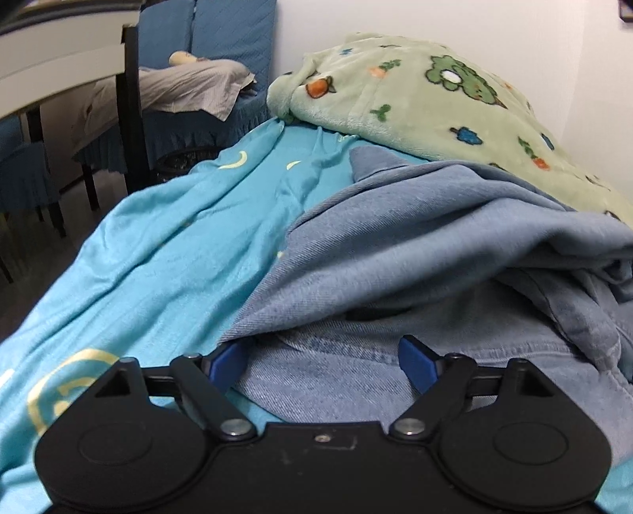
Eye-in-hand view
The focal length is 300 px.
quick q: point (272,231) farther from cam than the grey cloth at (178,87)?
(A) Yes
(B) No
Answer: B
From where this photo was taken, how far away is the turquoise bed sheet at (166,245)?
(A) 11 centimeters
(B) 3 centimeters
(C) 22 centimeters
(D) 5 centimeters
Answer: C
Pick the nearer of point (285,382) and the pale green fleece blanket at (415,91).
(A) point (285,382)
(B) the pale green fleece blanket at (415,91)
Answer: A
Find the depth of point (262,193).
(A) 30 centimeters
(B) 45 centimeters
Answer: A
